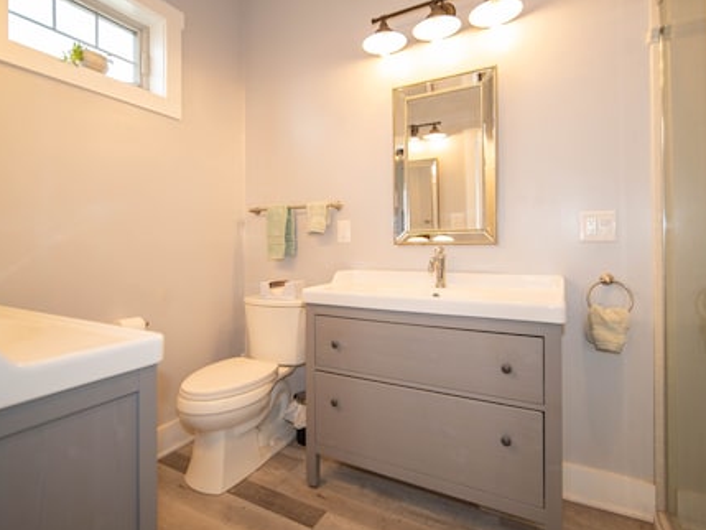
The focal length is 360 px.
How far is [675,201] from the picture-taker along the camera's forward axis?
1.34 metres

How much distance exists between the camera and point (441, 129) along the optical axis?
5.71 ft

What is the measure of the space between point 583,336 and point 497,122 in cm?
100

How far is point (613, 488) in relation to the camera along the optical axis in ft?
4.96

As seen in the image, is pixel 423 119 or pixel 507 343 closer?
pixel 507 343

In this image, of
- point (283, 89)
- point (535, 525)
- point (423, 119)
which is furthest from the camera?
point (283, 89)

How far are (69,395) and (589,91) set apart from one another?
1944 millimetres

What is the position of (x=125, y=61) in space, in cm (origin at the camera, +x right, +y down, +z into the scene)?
(-116, -105, 179)

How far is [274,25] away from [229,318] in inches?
72.4

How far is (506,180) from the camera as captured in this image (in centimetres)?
164

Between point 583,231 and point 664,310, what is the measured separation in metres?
0.40

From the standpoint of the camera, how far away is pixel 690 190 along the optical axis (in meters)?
1.24

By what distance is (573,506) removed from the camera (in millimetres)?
1546

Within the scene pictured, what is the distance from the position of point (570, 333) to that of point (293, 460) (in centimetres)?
140

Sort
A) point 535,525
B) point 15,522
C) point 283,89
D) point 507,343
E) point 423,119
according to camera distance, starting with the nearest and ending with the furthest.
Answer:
1. point 15,522
2. point 507,343
3. point 535,525
4. point 423,119
5. point 283,89

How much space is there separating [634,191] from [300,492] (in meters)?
1.84

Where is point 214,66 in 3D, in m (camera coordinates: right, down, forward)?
(-0.83, -1.20, 2.10)

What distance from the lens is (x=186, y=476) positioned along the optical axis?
1671 millimetres

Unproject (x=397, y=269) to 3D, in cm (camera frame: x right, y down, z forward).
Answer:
(23, 1, 190)

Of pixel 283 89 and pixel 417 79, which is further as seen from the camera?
pixel 283 89

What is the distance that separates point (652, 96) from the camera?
138cm

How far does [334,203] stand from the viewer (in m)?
2.01

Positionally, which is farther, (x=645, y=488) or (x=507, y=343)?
(x=645, y=488)
